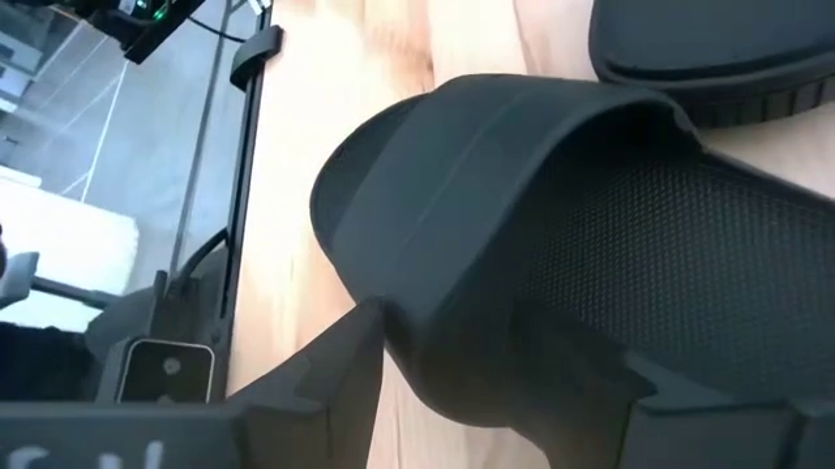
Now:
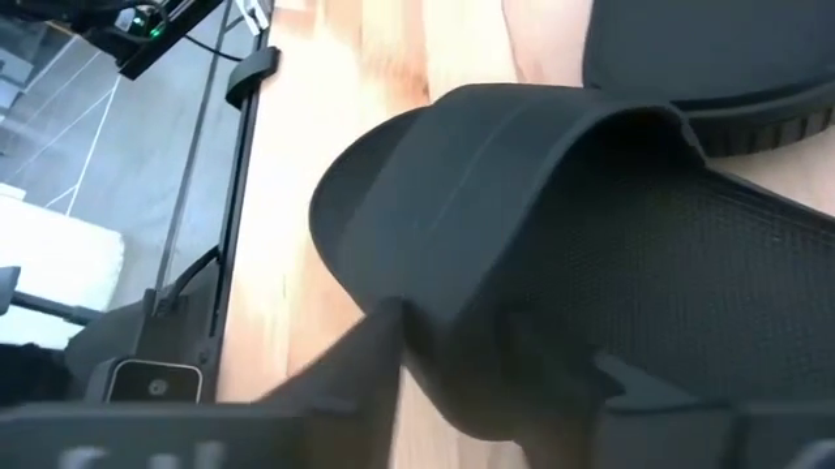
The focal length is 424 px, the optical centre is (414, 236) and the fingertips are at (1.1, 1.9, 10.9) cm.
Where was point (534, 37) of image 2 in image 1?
[542, 9]
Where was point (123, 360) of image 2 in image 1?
[136, 339]
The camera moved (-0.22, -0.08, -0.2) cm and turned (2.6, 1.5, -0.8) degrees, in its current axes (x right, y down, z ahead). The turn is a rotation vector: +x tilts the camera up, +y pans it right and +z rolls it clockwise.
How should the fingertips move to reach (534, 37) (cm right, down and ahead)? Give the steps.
In image 1: (542, 9)
Lens distortion: small
Corrected for the turn = (542, 9) rotated by (-2.6, -1.5, 0.8) degrees = (530, 36)
Disparity in x = 530 - 534 = -4 px, too small to triangulate
Depth: about 18.6 cm
Right of the camera = (x - centre x) * depth / focal length = (534 - 414) * 18.6 / 424 = 5.3 cm
Down from the camera = (y - centre y) * depth / focal length = (37 - 236) * 18.6 / 424 = -8.7 cm
Offset = (right, down, depth) - fingertips = (5.3, -8.7, 18.6) - (1.1, 1.9, 10.9) = (4.2, -10.6, 7.7) cm
Would closing now pinch that exact spot? no
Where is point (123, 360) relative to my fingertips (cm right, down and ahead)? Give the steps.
In image 1: (136, 339)
Lens distortion: small
Corrected for the turn = (136, 339) rotated by (-2.6, -1.5, 0.8) degrees = (115, 358)
Disparity in x = 115 - 123 = -8 px, too small to triangulate
Depth: about 21.7 cm
Right of the camera: about -15.1 cm
Down from the camera: about 6.4 cm
Offset = (right, down, depth) - fingertips = (-15.1, 6.4, 21.7) - (1.1, 1.9, 10.9) = (-16.2, 4.5, 10.8) cm
Would closing now pinch that exact spot? no
